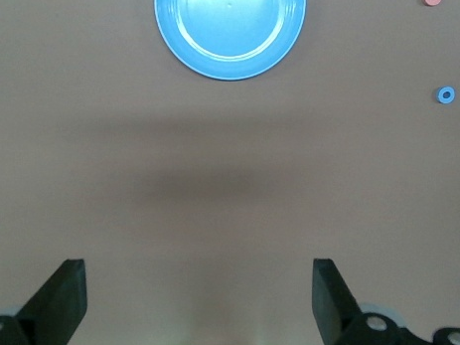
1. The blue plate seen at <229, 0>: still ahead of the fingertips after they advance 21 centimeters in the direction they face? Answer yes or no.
yes
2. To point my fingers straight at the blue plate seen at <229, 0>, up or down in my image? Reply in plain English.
The answer is up.
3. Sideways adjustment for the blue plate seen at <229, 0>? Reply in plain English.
1.5 centimeters right, approximately.
